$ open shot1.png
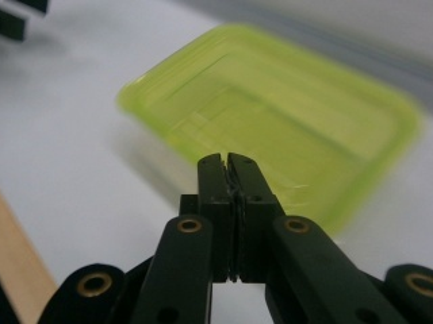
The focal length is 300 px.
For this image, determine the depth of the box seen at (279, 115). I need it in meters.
0.232
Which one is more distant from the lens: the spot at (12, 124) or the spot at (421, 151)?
spot at (12, 124)
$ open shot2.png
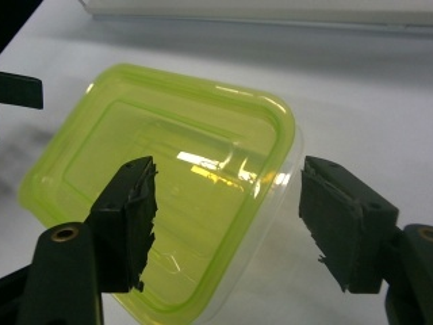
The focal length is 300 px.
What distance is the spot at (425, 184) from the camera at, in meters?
0.143
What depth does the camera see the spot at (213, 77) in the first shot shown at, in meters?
0.257
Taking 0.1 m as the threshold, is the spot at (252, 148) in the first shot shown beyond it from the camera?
Yes.
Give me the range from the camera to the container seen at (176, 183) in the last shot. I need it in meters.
0.200
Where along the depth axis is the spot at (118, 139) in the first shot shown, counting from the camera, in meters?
0.234
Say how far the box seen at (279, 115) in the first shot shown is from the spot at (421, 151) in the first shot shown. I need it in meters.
0.098
